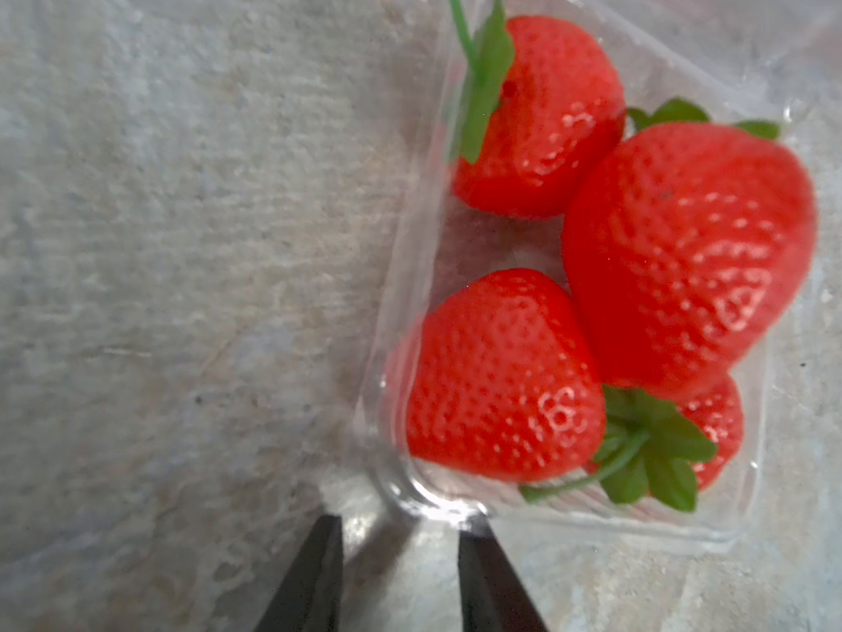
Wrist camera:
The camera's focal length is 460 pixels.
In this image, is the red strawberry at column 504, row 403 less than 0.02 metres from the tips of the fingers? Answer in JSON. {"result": false}
